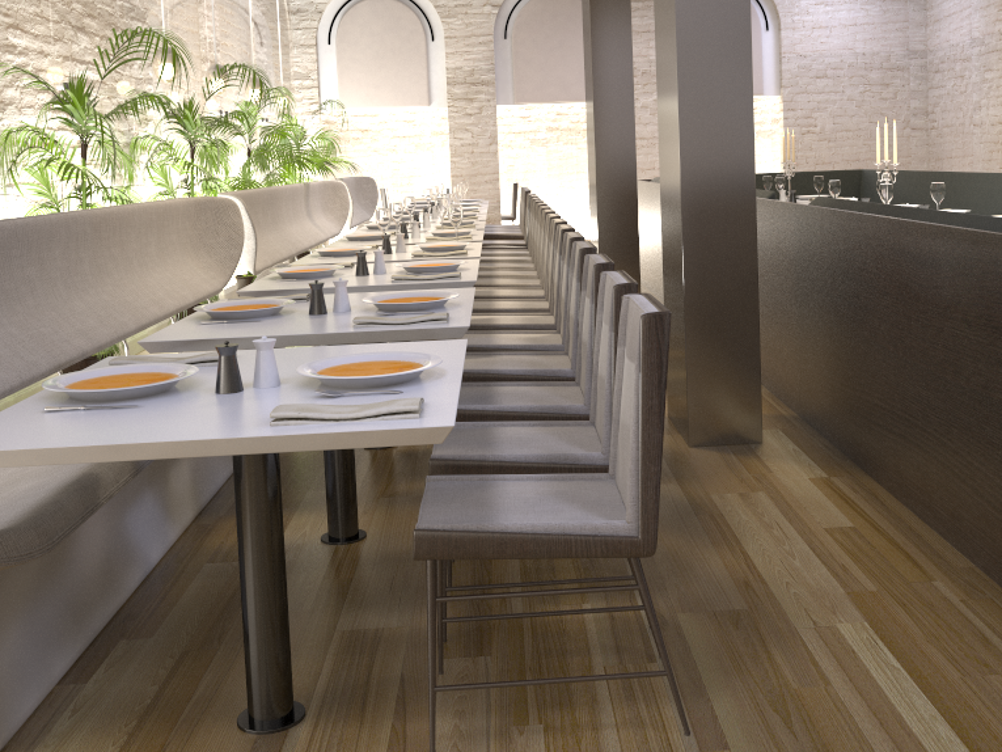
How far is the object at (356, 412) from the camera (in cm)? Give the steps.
Opposite edges: (270, 414), (422, 406)
True size ≈ 29.0 cm
Size in the image = √((422 - 270)² + (414 - 406)²) = 152 px
Focal length ≈ 1160 px
Depth = focal length × true size / size in the image = 1160 × 29.0 / 152 = 221.3 cm
